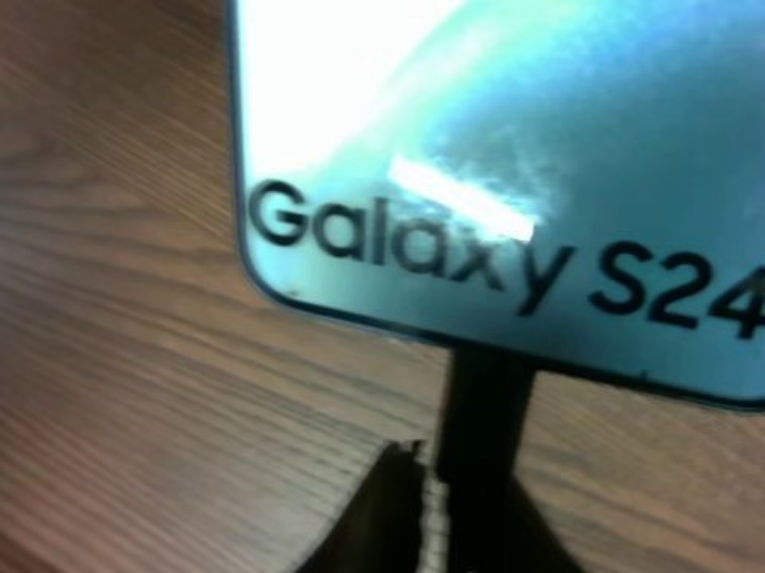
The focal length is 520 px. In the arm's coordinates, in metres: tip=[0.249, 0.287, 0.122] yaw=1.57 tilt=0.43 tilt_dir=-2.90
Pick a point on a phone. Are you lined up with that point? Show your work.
Phone: at (577, 183)
Where the gripper would land: (487, 361)
Error right in the image ≈ 0.017 m
Error up in the image ≈ 0.047 m
Image right, in the arm's axes = (cos(yaw), sin(yaw)) = (cos(1.57), sin(1.57)) = (0.001, 1.000)
Image up, in the arm's axes = (-sin(yaw), cos(yaw)) = (-1.000, 0.001)
Move = error right × image right + error up × image up = 0.017 × (0.001, 1.000) + 0.047 × (-1.000, 0.001) = (-0.047, 0.017) m
Target = tip + move = (0.249, 0.287) + (-0.047, 0.017) = (0.202, 0.304) m
Distance to move = √((-0.047)² + 0.017²) = 0.050 m
Lined up (within 0.02 m)? 0.050 ≥ 0.02, so no
